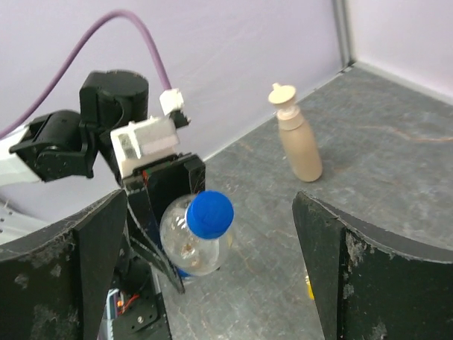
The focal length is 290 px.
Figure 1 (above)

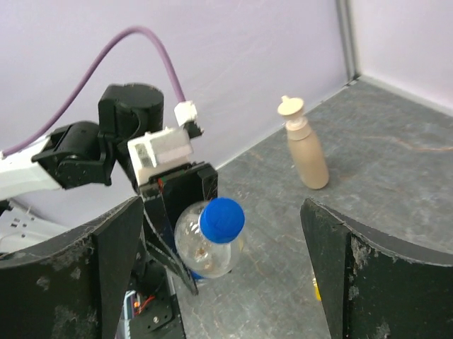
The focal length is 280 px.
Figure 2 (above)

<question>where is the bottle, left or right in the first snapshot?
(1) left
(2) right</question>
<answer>2</answer>
